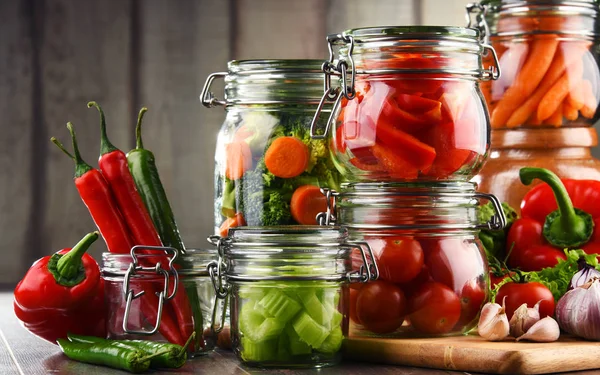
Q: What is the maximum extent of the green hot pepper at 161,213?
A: 16.6 cm.
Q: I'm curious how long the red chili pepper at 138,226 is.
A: 17.4 cm.
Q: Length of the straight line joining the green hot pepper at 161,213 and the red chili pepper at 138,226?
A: 2.8 cm.
